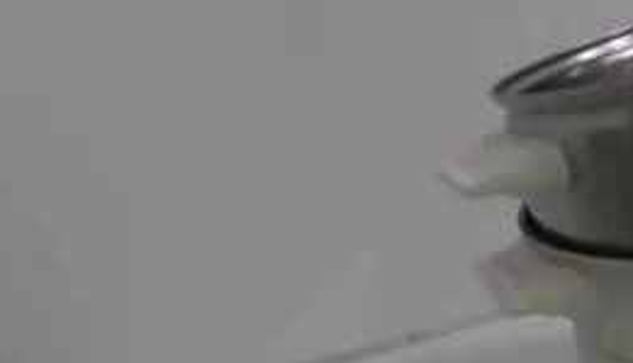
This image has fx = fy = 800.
Query: Depth reading at pixel <142, 266>? A rough figure will do.
Result: About 72cm.
Query: How far is pixel <142, 266> away from pixel <266, 59>? A rough figure will do.
Result: About 22cm.
Query: Does pixel <57, 1> fall at a range of less than 30cm from the camera?
Result: Nope.
Query: Answer this for the image: pixel <154, 232> closer to the camera than pixel <580, 235>?
Result: Nope.
